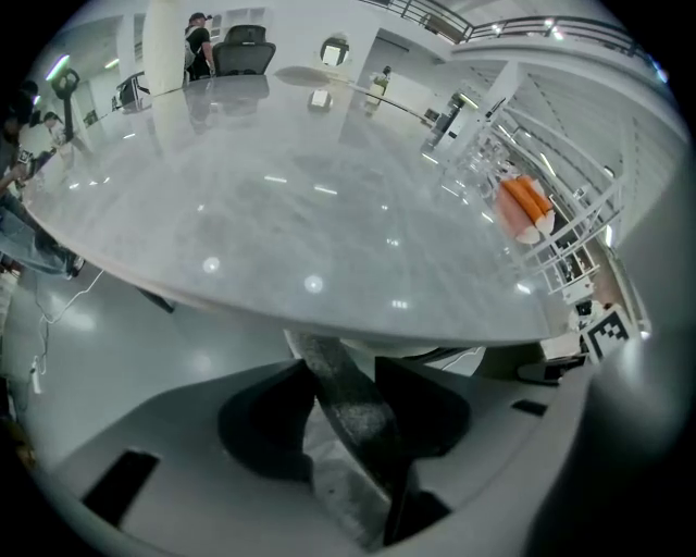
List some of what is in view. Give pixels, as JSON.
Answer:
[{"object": "pale marble round counter", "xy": [326, 196]}]

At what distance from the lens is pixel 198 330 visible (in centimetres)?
54.7

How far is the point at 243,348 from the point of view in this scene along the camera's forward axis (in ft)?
1.914
